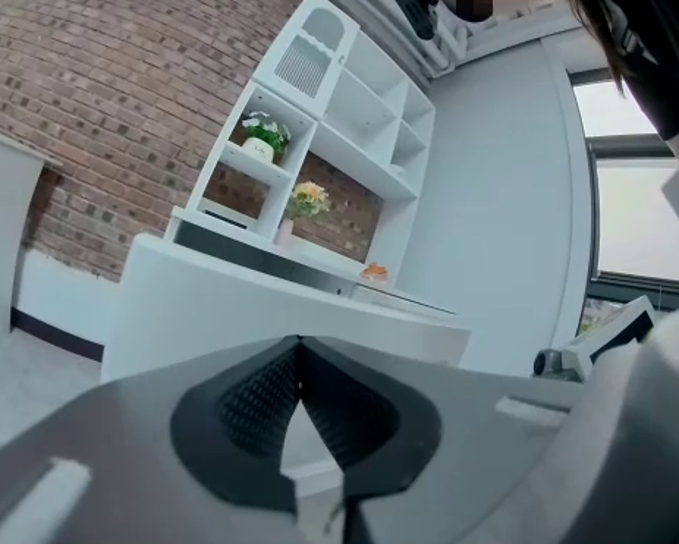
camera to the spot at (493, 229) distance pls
Roughly 115.8 cm from the viewpoint.
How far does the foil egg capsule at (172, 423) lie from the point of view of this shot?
I can't see the foil egg capsule here.
